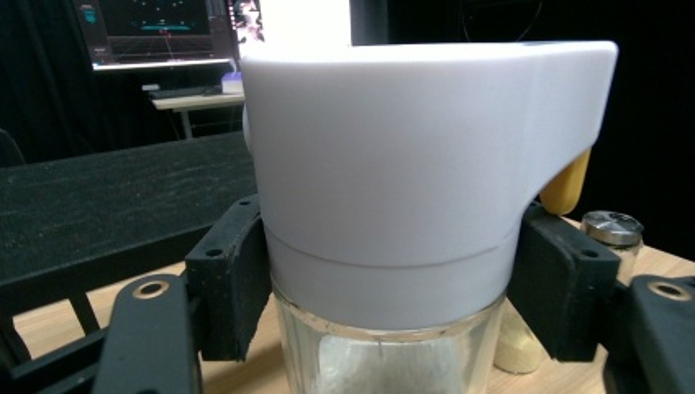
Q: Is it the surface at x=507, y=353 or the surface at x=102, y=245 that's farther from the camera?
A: the surface at x=507, y=353
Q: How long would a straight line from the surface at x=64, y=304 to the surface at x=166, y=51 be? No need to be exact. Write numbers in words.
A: one thousand four hundred fifty-two millimetres
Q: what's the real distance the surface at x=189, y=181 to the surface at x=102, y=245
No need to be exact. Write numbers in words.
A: eighty-two millimetres
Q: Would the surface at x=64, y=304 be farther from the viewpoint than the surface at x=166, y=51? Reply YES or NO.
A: NO
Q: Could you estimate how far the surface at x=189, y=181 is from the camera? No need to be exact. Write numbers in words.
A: two hundred thirty-four millimetres
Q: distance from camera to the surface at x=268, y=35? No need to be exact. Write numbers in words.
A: one thousand seven hundred ninety-three millimetres
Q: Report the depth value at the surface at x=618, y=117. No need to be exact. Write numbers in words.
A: one thousand one hundred thirty-five millimetres
